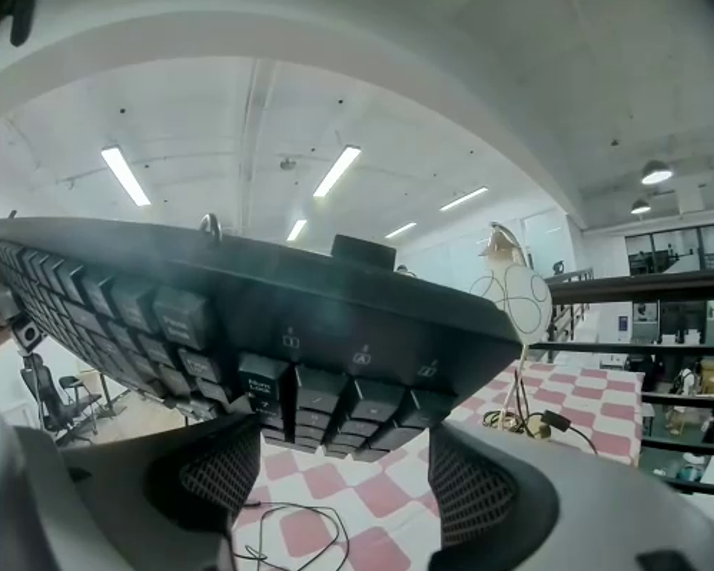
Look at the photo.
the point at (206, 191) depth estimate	11.4 feet.
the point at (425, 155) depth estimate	12.8 feet.
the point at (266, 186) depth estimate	13.4 feet.
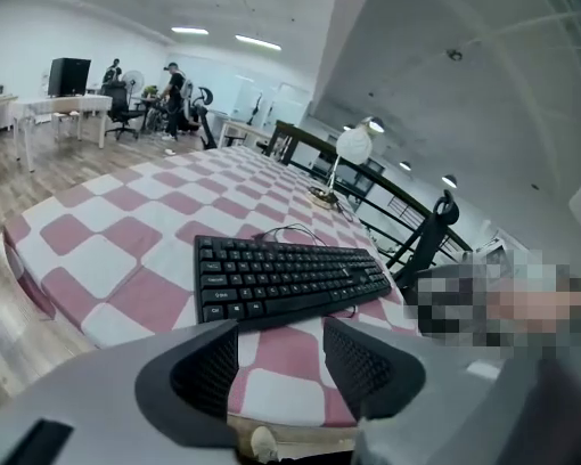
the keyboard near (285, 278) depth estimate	0.9 feet.
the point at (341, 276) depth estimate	1.1 feet.
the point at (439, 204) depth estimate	2.8 feet.
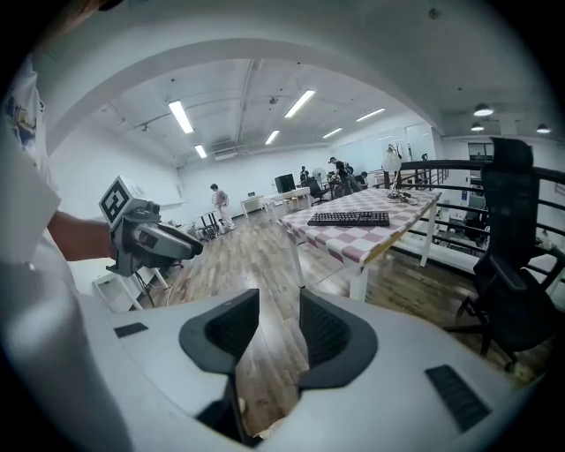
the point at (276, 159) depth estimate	20.6 feet.
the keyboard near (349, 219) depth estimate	2.2 feet.
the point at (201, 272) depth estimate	7.1 feet.
